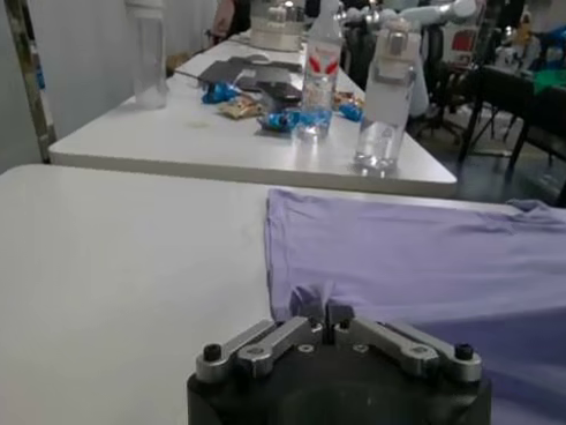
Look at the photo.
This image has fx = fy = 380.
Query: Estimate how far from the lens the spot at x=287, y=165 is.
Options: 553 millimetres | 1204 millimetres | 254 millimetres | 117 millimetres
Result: 553 millimetres
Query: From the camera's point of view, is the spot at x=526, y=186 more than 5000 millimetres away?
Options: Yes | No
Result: No
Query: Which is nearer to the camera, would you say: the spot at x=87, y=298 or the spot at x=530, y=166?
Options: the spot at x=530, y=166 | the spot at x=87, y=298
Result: the spot at x=87, y=298
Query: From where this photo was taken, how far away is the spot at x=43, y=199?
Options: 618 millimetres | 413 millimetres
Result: 413 millimetres
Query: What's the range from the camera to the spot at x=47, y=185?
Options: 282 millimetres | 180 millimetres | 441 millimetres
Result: 441 millimetres
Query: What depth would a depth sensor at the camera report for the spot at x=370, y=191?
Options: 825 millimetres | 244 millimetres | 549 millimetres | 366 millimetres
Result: 549 millimetres
